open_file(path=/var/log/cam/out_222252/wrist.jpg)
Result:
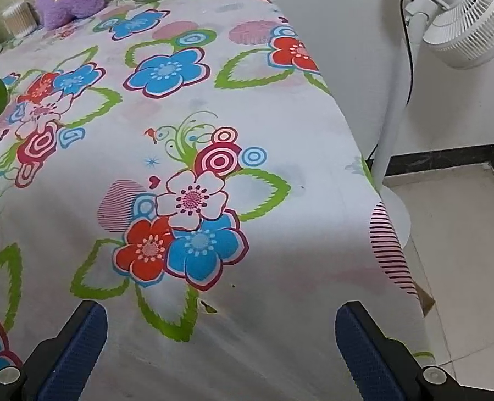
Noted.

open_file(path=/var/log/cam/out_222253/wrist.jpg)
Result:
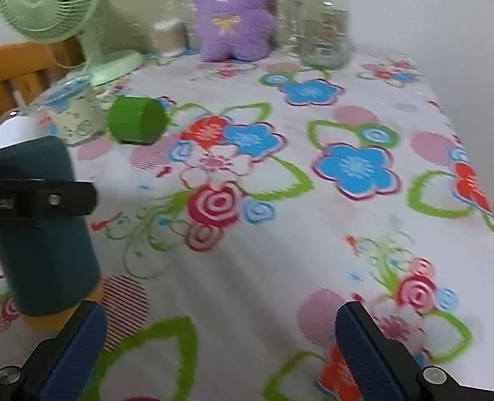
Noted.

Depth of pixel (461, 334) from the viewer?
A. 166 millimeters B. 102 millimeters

A.

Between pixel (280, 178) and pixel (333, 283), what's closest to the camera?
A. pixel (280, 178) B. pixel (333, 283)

B.

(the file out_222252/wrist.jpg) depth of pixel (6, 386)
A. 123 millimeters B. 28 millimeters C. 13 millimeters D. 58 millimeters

D.

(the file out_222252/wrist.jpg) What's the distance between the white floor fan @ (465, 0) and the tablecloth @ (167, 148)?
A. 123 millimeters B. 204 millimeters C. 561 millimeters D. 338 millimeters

C.

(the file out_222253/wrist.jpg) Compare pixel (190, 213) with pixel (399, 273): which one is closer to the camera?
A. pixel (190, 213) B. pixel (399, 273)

B.

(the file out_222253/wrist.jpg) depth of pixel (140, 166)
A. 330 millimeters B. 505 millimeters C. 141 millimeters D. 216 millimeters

A.

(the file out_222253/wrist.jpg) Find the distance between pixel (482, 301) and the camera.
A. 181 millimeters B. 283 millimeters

A.

